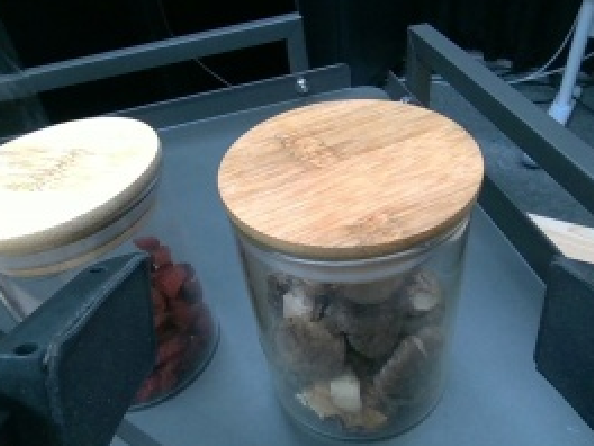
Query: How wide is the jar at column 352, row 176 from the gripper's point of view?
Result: 2.3 inches
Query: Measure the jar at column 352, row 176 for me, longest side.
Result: 4.2 inches
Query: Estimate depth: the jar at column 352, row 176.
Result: 4.8 inches
